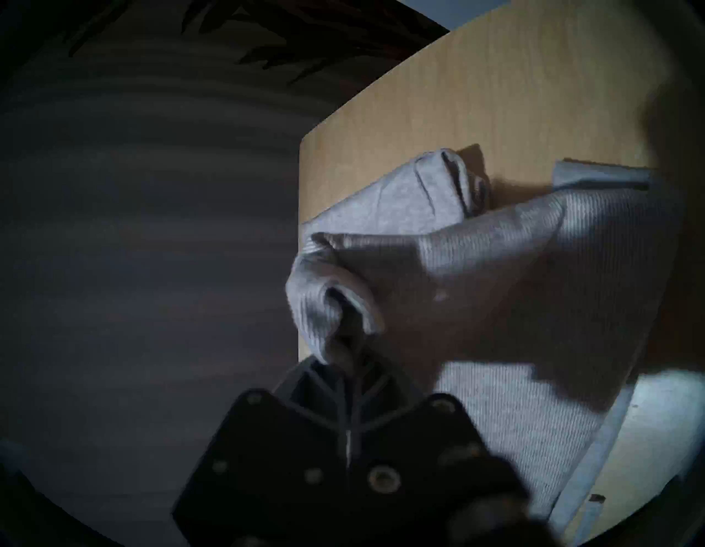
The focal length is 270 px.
Is pixel (213,133) further away from the camera than pixel (403,407)?
[1] No
[2] Yes
-> [2] Yes
Need depth of pixel (580,243) from the camera.
[1] 36.0 cm
[2] 23.5 cm
[3] 15.3 cm
[4] 10.0 cm
-> [4] 10.0 cm
depth check: pixel (459,91) vs pixel (183,96), which is farther
[1] pixel (183,96)
[2] pixel (459,91)
-> [1] pixel (183,96)
Compute the depth of pixel (290,205) in camera coordinates.
[1] 32.7 cm
[2] 154.5 cm
[3] 54.9 cm
[4] 92.1 cm
-> [4] 92.1 cm
Can you estimate how far pixel (580,243) is from pixel (183,96)?
[1] 100.9 cm
[2] 51.9 cm
-> [1] 100.9 cm
What distance is there between pixel (290,205) and pixel (213,133)?
[1] 15.5 cm
[2] 22.6 cm
[3] 33.0 cm
[4] 10.6 cm
-> [3] 33.0 cm
